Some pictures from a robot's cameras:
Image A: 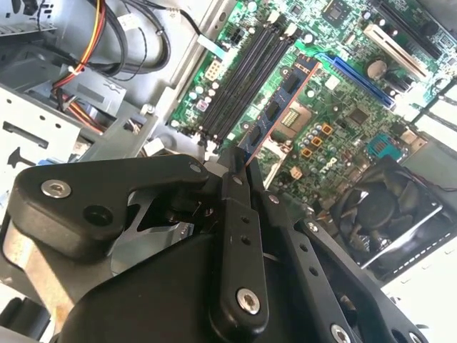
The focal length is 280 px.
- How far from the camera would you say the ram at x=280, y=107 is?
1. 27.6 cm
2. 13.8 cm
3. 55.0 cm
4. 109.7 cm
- 2. 13.8 cm
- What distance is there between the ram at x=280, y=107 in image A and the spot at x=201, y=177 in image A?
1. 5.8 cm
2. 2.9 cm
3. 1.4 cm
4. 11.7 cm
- 1. 5.8 cm
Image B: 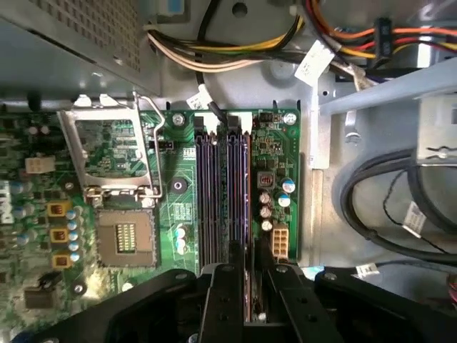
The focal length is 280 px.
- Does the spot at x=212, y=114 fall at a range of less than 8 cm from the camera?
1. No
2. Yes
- 1. No
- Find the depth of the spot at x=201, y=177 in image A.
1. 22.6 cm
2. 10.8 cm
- 2. 10.8 cm
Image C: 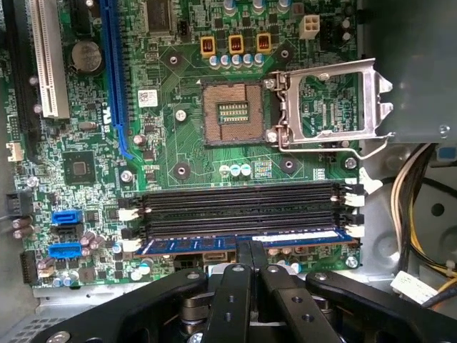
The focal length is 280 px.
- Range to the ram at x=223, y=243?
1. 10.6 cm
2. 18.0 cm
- 2. 18.0 cm
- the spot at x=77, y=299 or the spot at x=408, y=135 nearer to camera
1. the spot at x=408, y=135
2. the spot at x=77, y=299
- 1. the spot at x=408, y=135
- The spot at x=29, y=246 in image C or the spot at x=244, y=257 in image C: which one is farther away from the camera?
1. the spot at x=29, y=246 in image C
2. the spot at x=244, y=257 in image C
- 1. the spot at x=29, y=246 in image C
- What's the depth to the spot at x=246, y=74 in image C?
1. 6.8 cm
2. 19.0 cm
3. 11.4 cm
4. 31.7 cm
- 2. 19.0 cm
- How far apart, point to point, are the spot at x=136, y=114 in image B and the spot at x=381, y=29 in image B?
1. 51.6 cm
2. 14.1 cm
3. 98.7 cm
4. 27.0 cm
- 2. 14.1 cm
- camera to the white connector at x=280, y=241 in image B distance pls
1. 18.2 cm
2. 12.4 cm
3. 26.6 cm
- 1. 18.2 cm
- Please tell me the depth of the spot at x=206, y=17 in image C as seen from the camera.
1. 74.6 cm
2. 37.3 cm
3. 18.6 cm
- 3. 18.6 cm
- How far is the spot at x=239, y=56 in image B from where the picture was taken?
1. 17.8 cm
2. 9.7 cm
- 1. 17.8 cm
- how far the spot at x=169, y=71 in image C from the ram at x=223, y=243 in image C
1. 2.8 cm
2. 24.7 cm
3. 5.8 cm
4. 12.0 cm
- 4. 12.0 cm
